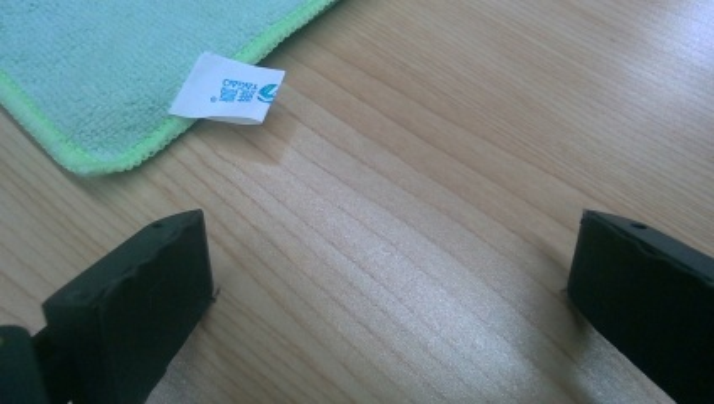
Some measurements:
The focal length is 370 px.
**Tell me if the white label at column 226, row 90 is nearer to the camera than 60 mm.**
No

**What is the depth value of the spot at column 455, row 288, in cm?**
I'd estimate 9.7 cm.

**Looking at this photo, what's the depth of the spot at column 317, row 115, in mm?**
122 mm.

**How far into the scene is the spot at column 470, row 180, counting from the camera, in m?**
About 0.111 m from the camera.

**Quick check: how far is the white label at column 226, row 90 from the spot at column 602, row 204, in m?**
It comes to 0.118 m.

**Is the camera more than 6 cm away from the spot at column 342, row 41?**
Yes

